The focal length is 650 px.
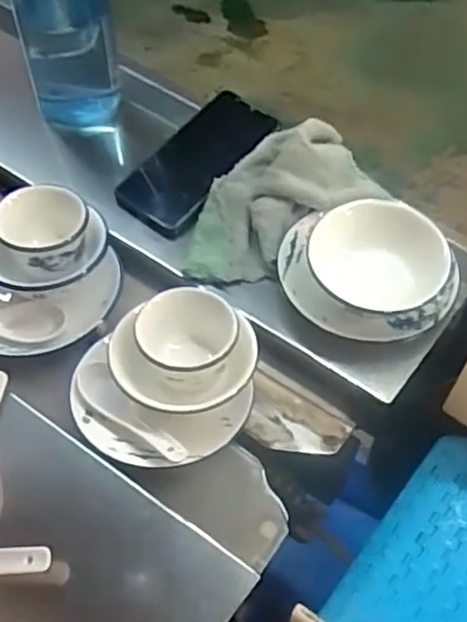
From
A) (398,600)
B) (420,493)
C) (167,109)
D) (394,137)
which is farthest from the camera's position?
(394,137)

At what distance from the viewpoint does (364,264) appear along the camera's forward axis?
54.6cm

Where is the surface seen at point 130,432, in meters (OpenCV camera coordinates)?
(-0.080, 0.095, 0.501)

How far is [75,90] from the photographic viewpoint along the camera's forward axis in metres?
0.747

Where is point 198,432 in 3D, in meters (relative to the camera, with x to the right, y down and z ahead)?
(-0.028, 0.098, 0.511)

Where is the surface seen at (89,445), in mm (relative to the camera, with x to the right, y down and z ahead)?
(-111, 105, 496)

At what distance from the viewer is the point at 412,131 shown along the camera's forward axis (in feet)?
6.273

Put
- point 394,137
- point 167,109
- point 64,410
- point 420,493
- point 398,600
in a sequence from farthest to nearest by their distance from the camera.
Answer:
point 394,137, point 167,109, point 64,410, point 420,493, point 398,600

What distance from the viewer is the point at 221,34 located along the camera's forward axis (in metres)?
2.293

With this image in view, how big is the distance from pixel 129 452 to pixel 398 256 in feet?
0.882

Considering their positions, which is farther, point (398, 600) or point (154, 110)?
point (154, 110)

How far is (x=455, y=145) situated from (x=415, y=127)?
4.77 inches

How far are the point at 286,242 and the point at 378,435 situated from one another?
38.1 cm

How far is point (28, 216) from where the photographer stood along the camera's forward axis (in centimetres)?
58.5

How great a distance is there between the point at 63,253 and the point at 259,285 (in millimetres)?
169

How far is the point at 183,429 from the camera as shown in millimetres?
513

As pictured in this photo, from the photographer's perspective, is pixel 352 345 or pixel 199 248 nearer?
pixel 352 345

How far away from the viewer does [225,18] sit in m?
2.367

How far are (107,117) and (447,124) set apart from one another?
1.433 meters

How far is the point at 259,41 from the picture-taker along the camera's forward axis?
2270 millimetres

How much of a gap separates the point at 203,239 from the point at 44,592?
323 mm

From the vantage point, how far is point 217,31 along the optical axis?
230.4cm

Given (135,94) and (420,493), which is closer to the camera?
(420,493)
